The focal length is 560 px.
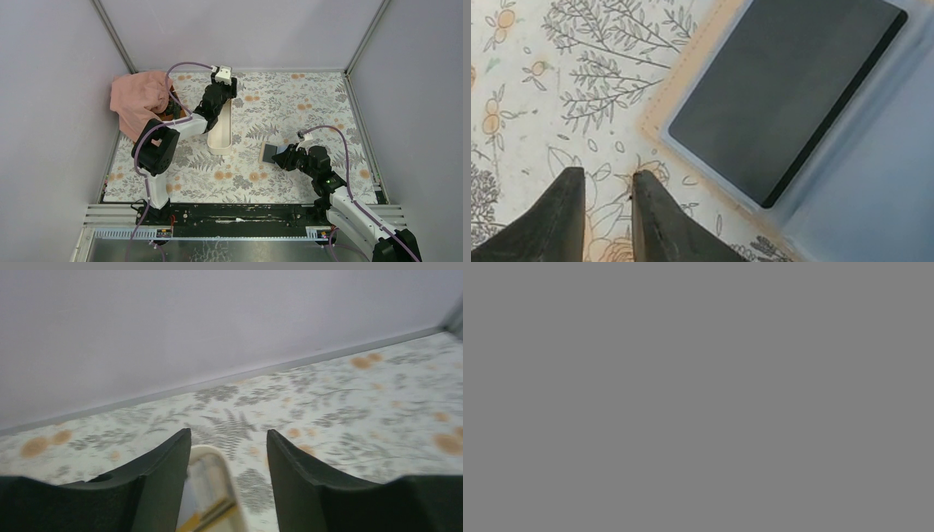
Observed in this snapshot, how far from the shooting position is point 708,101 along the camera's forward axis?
9.00 inches

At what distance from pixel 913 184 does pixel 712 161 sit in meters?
0.071

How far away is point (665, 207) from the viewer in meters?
0.113

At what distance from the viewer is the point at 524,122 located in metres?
0.281

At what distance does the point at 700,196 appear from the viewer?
233 millimetres

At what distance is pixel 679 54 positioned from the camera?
0.786 feet

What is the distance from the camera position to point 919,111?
193 mm

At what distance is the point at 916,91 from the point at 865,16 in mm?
34

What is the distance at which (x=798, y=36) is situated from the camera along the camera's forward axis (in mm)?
218

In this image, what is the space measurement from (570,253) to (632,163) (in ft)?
0.456

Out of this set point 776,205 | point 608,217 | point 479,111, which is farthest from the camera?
point 479,111

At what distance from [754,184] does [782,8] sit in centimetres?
6.9

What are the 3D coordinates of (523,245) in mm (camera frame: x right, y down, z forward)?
(-29, 19, 87)

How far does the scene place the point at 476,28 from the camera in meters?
0.310

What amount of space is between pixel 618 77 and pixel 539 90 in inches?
1.93

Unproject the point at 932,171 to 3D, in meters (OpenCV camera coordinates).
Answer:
(0.070, 0.012, 0.188)

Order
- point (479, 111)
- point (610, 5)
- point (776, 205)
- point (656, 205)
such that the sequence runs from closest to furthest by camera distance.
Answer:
point (656, 205)
point (776, 205)
point (610, 5)
point (479, 111)

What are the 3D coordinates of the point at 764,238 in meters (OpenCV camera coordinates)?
(0.022, 0.041, 0.219)

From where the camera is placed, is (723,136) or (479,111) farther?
(479,111)

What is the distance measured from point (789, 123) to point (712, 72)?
1.52 inches

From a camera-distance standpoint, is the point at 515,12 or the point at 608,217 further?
the point at 515,12

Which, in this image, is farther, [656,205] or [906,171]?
[906,171]

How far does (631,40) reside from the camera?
0.261 meters
